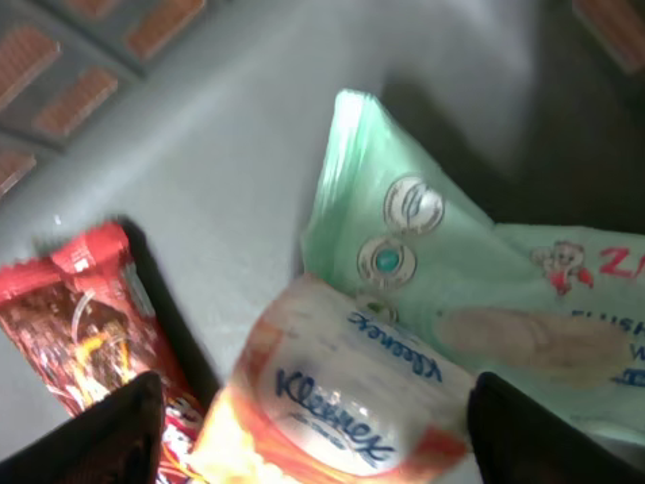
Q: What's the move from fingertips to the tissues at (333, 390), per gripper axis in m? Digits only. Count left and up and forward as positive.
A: -0.005, +0.003, -0.001
